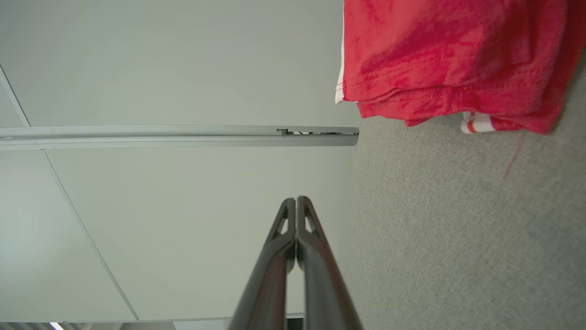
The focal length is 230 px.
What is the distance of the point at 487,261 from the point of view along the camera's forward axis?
0.431 feet

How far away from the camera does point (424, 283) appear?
191 millimetres

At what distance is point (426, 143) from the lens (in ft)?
0.634

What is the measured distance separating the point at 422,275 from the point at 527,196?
112mm

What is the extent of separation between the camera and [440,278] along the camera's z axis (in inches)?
6.75

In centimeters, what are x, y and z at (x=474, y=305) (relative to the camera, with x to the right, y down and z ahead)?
(11.8, 7.9, 13.9)

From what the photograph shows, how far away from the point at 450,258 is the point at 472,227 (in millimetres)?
32

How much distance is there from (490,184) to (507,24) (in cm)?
8.4

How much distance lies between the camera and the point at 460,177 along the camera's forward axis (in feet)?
0.506

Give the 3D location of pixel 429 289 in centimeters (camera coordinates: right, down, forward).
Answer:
(11.5, 9.1, 18.5)

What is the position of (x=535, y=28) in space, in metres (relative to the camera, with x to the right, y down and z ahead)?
(0.116, -0.073, 0.099)

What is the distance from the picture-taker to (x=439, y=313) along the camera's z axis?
0.560 feet

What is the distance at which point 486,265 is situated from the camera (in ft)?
0.431

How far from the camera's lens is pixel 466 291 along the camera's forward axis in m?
0.146

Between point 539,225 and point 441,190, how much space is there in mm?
71

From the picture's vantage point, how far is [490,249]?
13.0cm

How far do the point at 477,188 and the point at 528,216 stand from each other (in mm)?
34
